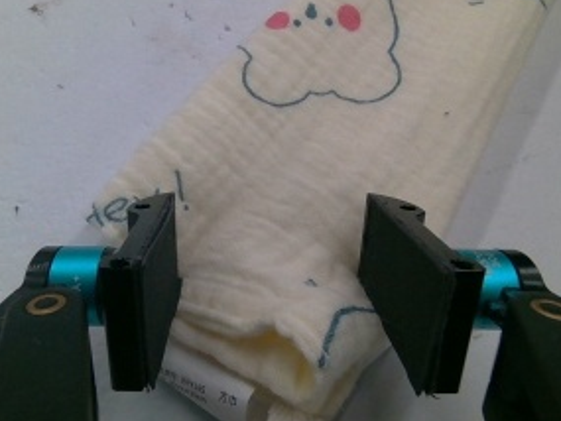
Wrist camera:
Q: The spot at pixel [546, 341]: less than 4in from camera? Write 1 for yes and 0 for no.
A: 1
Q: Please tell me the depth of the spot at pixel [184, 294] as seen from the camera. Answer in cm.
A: 8.6cm, roughly.
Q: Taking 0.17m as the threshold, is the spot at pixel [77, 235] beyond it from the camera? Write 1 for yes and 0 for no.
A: 0
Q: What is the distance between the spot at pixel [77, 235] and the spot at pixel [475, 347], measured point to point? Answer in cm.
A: 10.4cm
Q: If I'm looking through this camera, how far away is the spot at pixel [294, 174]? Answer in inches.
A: About 4.1in from the camera.
